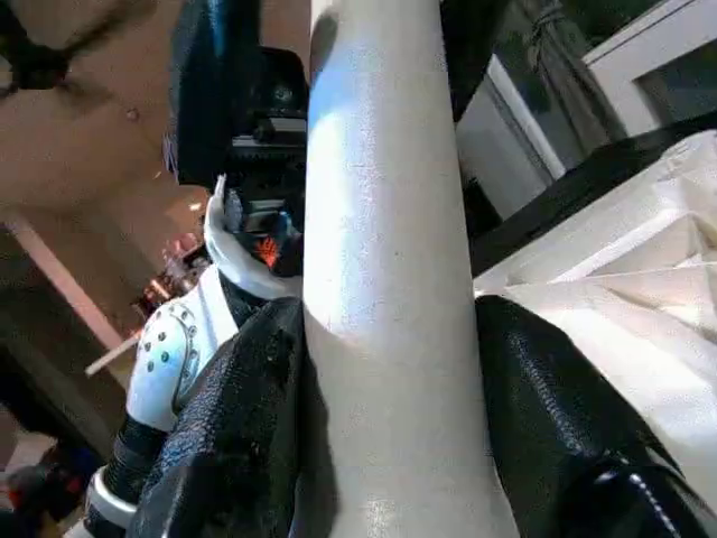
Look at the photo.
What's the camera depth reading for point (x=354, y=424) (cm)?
7.9 cm.
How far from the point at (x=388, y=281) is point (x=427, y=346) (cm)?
1.5 cm.
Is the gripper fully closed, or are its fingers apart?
Fingers apart, around a pale cylinder
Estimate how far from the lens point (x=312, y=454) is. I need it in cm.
8.2 cm.
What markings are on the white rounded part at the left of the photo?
Small dark dots
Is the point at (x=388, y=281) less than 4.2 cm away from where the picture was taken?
No.
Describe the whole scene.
A smooth, pale cylindrical object runs from the top to the bottom of the picture, between two black gripper fingers. On the left are white and black mechanical parts with a brownish room and a dark fan-like shape behind them. On the right are folds of cream material, with a pale frame and a hanging grey cloth behind.
